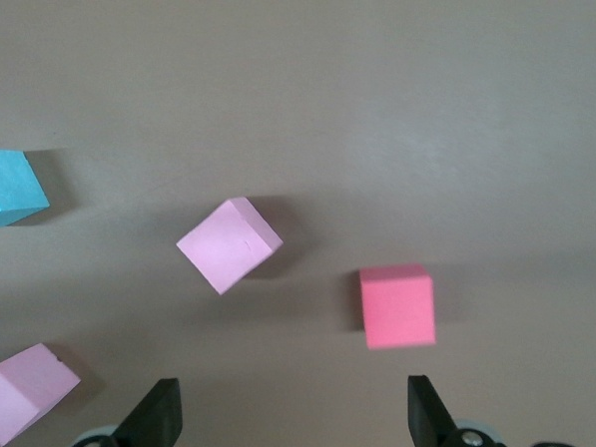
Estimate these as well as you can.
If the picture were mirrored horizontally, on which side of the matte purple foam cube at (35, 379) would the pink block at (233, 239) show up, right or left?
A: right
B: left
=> B
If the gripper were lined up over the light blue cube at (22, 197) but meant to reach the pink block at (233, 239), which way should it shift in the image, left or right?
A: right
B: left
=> A
